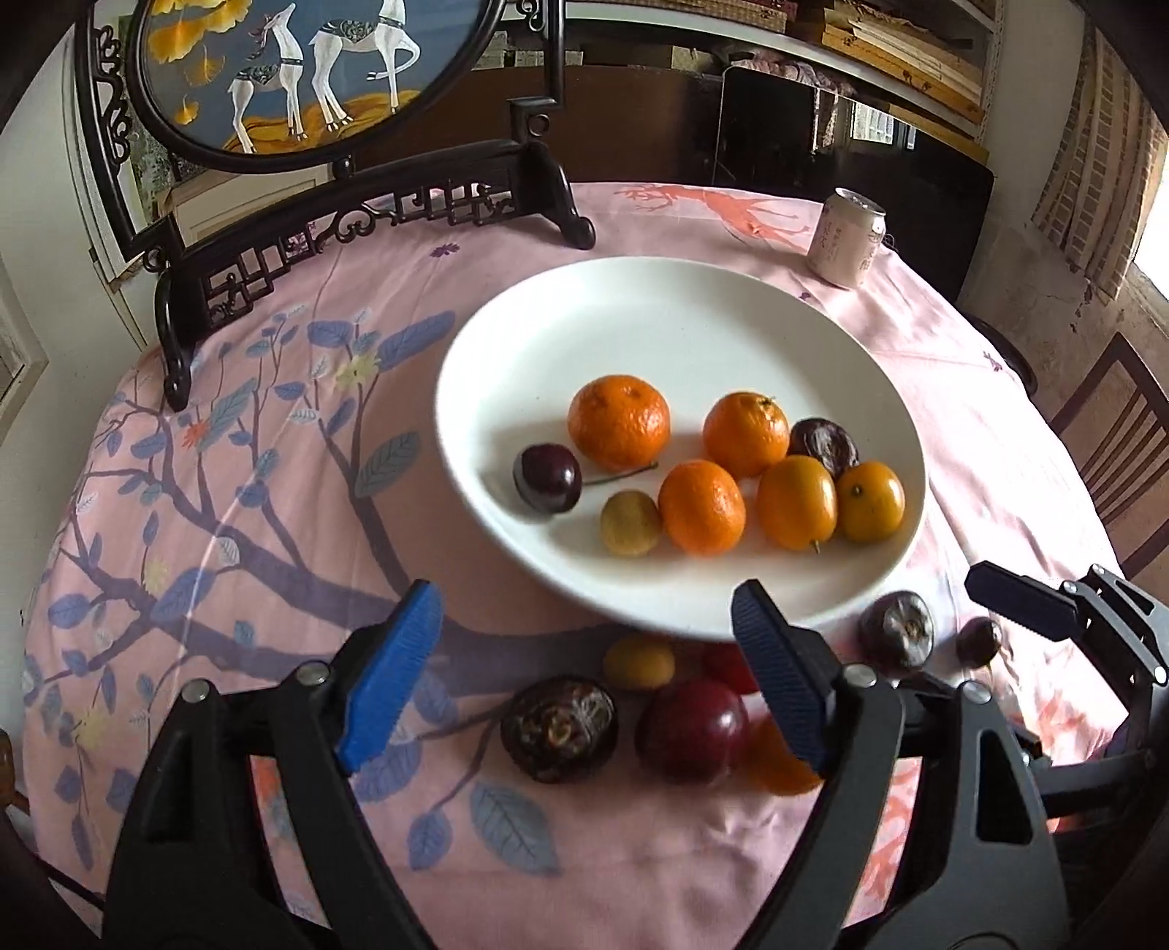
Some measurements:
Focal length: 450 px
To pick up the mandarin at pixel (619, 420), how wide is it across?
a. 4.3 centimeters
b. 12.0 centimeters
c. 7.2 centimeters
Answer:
a
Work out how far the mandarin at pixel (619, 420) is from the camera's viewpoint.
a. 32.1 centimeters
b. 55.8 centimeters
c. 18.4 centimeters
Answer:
c
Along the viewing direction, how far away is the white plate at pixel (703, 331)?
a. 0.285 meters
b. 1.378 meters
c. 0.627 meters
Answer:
a
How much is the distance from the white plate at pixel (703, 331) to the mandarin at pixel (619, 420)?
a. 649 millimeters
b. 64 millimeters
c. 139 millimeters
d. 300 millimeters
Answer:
c
